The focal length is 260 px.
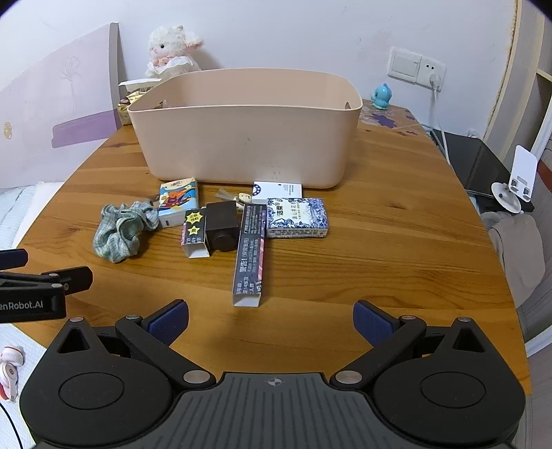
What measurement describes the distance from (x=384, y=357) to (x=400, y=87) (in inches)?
30.44

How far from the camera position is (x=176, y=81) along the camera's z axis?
1.186ft

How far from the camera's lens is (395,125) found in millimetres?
516

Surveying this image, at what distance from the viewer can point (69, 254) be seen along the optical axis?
255mm

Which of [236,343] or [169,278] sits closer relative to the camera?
[236,343]

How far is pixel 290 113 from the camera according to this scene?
0.238 metres

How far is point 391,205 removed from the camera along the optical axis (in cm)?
32.5

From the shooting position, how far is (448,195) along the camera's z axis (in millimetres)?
351

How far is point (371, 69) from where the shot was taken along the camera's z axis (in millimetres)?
560

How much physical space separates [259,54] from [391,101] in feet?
1.305

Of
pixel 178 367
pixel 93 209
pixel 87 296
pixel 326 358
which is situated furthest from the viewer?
pixel 93 209

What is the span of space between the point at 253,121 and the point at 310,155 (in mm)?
76

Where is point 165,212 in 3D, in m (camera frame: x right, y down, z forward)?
(-0.125, -0.032, 0.271)

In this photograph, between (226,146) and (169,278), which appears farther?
(226,146)

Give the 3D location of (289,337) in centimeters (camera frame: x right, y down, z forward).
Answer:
(1.2, 8.2, 20.8)

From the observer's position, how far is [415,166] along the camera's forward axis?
15.70 inches

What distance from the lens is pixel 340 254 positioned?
0.879 feet

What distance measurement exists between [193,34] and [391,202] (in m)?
0.605

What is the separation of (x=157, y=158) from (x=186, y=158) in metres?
0.046

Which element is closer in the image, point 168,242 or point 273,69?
point 168,242

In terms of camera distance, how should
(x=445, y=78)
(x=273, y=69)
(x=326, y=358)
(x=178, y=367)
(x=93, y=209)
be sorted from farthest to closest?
(x=445, y=78) → (x=273, y=69) → (x=93, y=209) → (x=326, y=358) → (x=178, y=367)

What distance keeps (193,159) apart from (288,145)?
119mm

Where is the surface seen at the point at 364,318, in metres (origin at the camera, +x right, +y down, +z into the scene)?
(0.044, 0.038, 0.119)
